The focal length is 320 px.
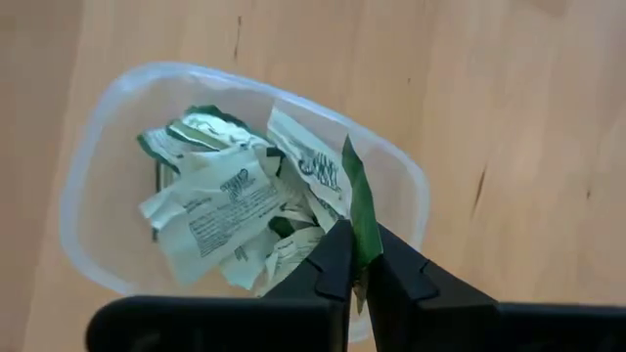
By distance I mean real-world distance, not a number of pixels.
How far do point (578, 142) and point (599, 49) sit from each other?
0.07 m

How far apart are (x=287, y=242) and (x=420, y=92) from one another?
4.90 inches

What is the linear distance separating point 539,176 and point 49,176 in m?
0.29

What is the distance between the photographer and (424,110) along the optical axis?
0.20 metres

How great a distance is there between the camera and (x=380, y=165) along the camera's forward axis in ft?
0.63

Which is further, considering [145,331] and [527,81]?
[527,81]

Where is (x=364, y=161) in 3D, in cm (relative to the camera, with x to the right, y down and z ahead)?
(2.9, -1.0, 19.0)

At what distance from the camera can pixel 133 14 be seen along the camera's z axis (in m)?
0.16

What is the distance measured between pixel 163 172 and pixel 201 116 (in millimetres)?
32

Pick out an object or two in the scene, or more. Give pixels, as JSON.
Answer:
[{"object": "clear bin", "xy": [88, 176]}]

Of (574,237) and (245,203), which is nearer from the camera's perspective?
(245,203)

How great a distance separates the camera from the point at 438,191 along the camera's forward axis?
0.657 ft

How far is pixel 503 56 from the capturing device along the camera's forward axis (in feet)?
0.69

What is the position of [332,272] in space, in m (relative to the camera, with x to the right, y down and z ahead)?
(0.003, 0.020, 0.068)

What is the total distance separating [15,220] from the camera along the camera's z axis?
5.95 inches

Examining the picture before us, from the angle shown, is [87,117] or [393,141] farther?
[393,141]

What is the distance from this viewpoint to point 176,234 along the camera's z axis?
137 millimetres

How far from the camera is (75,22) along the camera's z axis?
156mm
